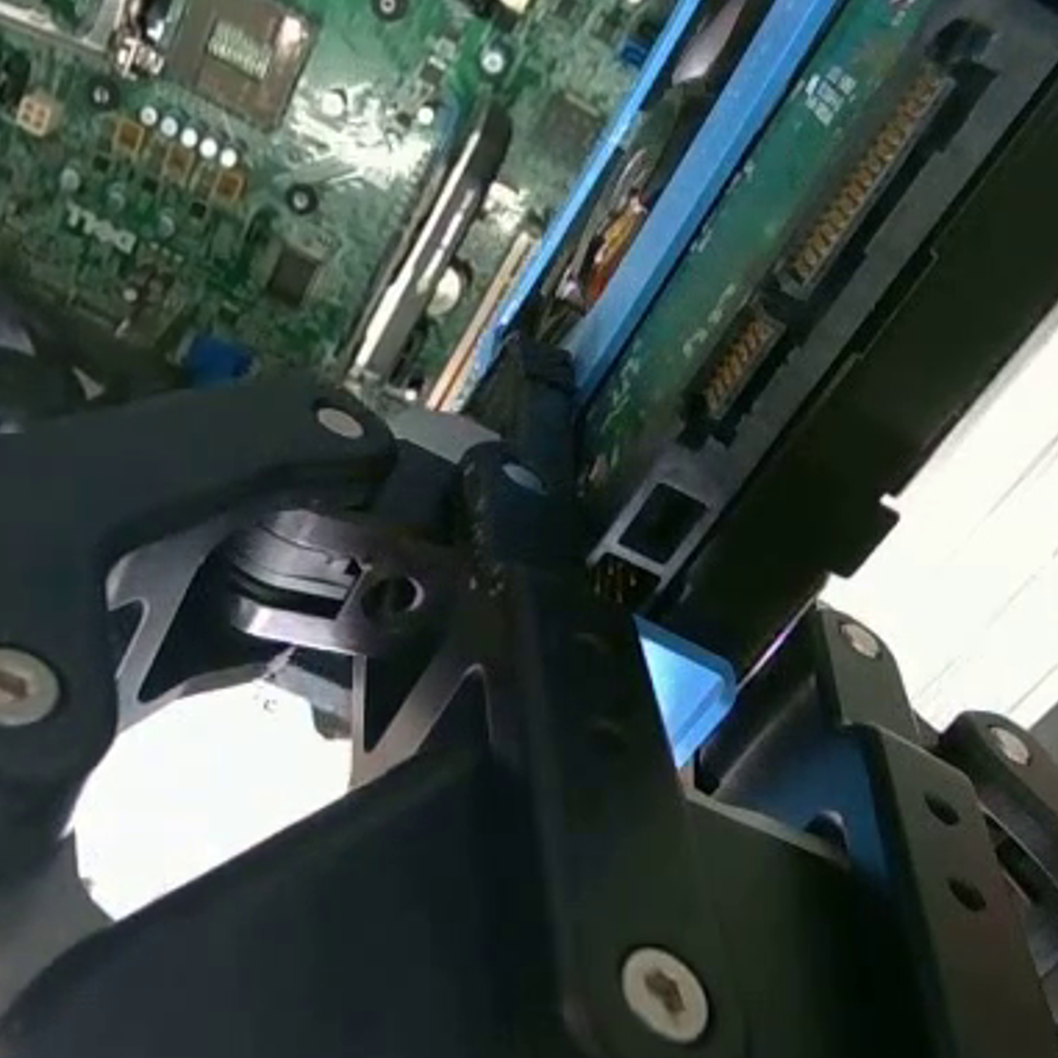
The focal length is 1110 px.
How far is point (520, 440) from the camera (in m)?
0.132
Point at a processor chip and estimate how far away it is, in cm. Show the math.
Position in the image: (240, 51)
Edges: (182, 19), (299, 77)
Size in the image = √((299 - 182)² + (77 - 19)²) = 131 px
True size ≈ 4.1 cm
Distance from the camera = focal length · true size / size in the image = 1110 · 4.1 / 131 = 34.7 cm
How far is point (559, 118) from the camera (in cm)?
37.9
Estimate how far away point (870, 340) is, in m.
0.111
